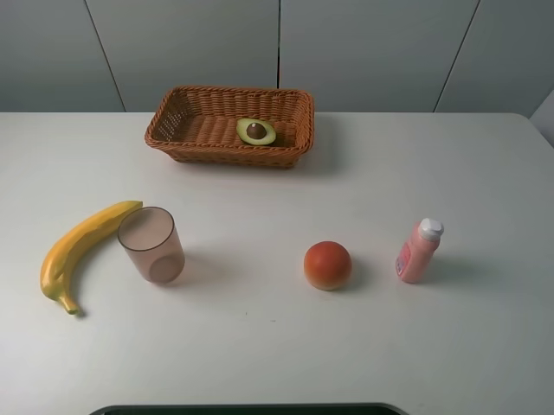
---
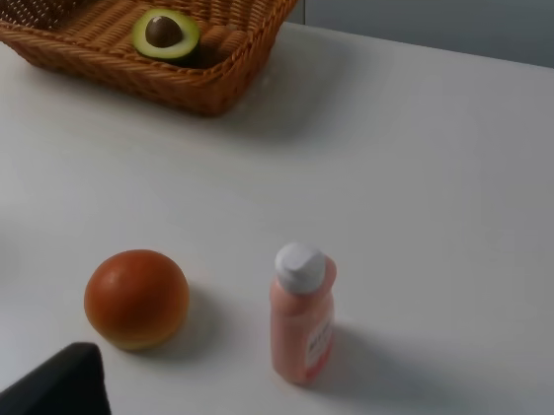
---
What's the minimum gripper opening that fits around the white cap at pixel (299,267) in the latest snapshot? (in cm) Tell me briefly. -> Maybe 2.6 centimetres.
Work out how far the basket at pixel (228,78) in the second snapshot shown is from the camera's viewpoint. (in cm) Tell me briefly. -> The basket at pixel (228,78) in the second snapshot shown sits about 52.2 centimetres away.
